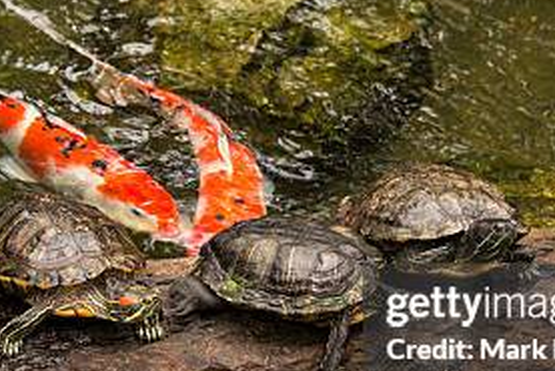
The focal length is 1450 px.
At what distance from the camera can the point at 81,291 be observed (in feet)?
16.9

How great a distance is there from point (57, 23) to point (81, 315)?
3.16 metres

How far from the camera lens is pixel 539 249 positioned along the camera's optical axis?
228 inches

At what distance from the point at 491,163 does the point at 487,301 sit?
77.6 inches

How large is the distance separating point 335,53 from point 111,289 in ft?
9.48

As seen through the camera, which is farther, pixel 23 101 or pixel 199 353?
pixel 23 101

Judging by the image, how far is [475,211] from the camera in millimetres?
5549

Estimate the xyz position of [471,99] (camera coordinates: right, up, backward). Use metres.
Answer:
(1.05, 0.47, -7.85)

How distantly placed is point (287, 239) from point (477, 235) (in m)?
0.74

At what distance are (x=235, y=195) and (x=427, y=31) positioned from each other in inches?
74.7

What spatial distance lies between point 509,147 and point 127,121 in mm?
1989

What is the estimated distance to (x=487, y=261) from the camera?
5.53 meters

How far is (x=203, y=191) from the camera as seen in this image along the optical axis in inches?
266

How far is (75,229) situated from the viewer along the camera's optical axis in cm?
526

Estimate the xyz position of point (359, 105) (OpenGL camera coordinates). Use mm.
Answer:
(426, 416, -7512)

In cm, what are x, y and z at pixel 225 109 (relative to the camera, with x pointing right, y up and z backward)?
(-27, 40, -752)

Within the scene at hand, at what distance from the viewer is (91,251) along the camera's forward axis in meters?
5.19

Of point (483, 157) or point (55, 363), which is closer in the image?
point (55, 363)

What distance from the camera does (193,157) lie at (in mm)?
7181

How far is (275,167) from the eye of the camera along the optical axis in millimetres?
7282

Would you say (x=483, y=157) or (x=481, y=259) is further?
(x=483, y=157)
